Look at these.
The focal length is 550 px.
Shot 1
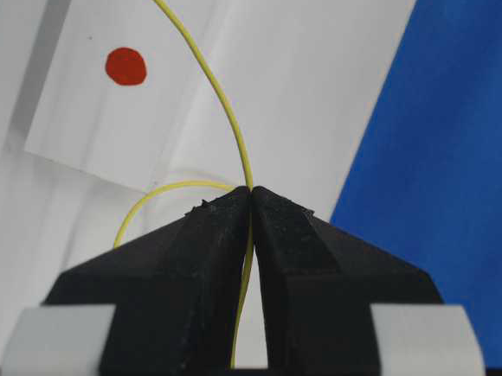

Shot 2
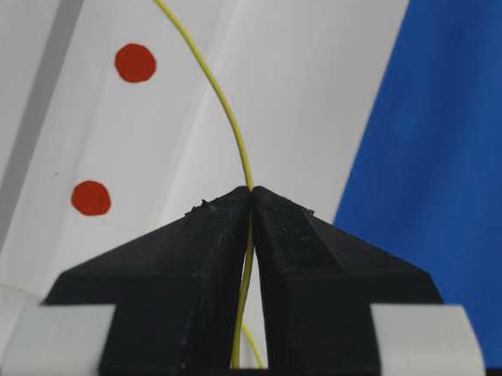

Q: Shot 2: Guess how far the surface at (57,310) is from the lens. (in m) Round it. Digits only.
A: 0.07
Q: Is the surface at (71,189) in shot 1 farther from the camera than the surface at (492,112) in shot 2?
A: no
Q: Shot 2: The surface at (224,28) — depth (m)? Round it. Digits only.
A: 0.25
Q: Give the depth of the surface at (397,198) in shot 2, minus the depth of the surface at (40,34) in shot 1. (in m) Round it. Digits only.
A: 0.06
